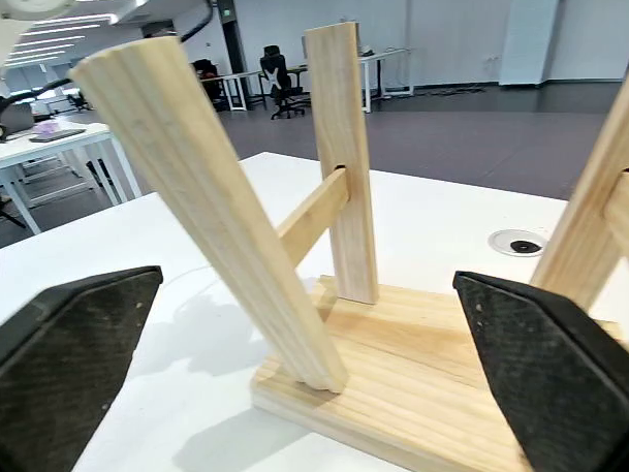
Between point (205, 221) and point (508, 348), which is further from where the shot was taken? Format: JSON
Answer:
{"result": "point (205, 221)"}
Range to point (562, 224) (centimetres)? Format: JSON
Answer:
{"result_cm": 17.2}
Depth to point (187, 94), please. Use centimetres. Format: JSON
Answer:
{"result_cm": 10.3}
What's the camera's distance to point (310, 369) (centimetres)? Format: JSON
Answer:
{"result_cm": 18.4}
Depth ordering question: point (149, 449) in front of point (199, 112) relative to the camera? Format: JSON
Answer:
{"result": false}
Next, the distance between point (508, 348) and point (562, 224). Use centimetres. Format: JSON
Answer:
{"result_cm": 13.8}
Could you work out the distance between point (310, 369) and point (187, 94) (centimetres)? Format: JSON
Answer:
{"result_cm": 15.4}
